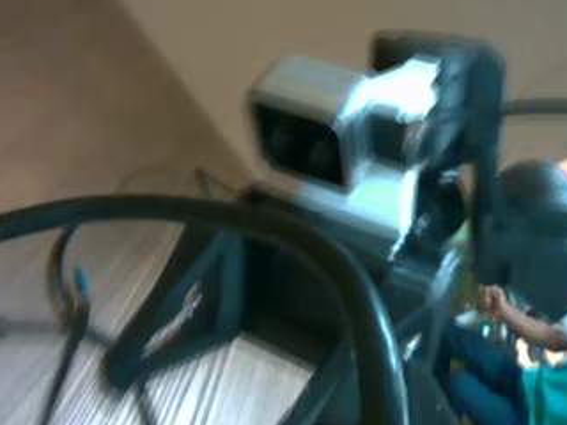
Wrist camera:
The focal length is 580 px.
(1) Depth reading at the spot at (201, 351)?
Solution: 24.2 cm
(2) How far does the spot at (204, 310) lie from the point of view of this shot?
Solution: 24.7 cm
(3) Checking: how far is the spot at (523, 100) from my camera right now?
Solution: 75.1 cm
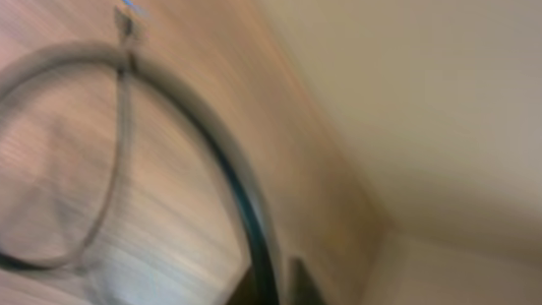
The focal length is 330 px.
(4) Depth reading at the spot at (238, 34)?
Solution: 52.4 cm
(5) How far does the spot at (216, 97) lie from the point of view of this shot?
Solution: 49.8 cm
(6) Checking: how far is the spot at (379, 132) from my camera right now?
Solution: 62.5 cm
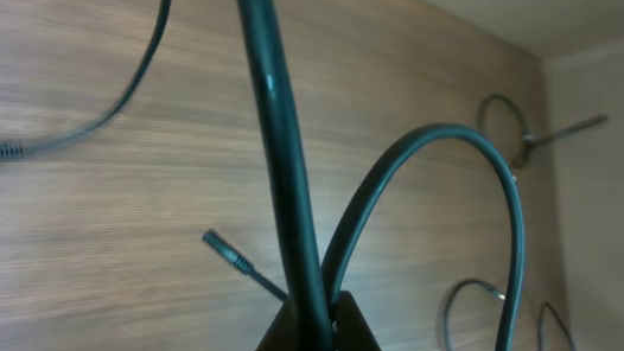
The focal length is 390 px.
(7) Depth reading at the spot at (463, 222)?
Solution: 57.7 cm
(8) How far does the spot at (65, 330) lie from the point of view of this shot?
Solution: 28.5 cm
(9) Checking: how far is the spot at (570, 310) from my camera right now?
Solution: 74.6 cm
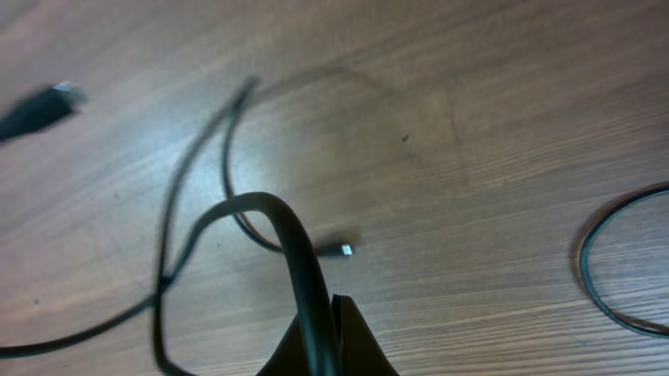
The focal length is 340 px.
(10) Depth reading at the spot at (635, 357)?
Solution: 29.4 cm
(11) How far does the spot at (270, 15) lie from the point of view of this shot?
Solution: 34.1 cm
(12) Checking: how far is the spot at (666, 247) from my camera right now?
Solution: 27.5 cm
